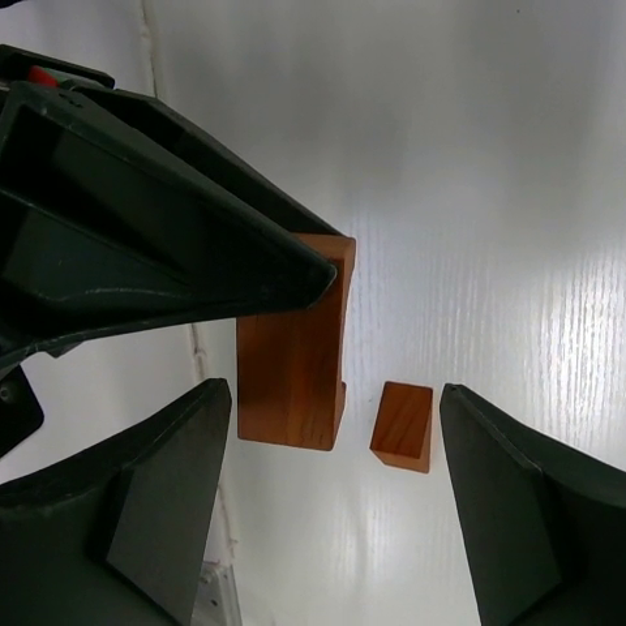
In a mirror-image copy of the picture, is the black casing farther left than the small reddish-brown block at (403, 425)? No
Discarding the one that sits lower in the picture, which of the small reddish-brown block at (403, 425) or the black casing is kept? The black casing
If a robot sorting these two by position mixed up its rule and ordered them left-to-right instead of right-to-left, which comes first, the small reddish-brown block at (403, 425) or the black casing? The black casing
If a torch held at the camera lights two identical objects, which ends up lit more weakly, the black casing or the small reddish-brown block at (403, 425)? The small reddish-brown block
If a sensor reports each object's distance from the lens in meters, which reading would be higher, the black casing or the small reddish-brown block at (403, 425)? The small reddish-brown block
